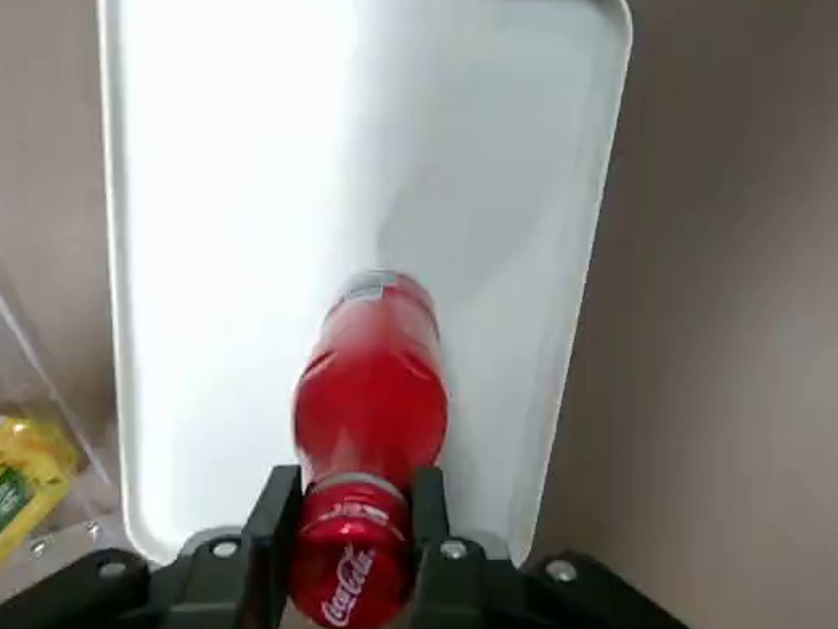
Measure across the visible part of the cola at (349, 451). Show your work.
Real size ≈ 4.1 cm
Opposite edges: (298, 451), (439, 451)
Size in the image = 439 - 298 = 141 px
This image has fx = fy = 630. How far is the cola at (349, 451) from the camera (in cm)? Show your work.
Depth = focal length * real size / size in the image = 630 * 4.1 / 141 = 18.3 cm
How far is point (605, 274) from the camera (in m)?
0.367
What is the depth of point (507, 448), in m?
0.401
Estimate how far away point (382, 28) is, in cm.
32.2
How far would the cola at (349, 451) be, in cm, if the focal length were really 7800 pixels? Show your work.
Depth = focal length * real size / size in the image = 7800 * 4.1 / 141 = 226.8 cm
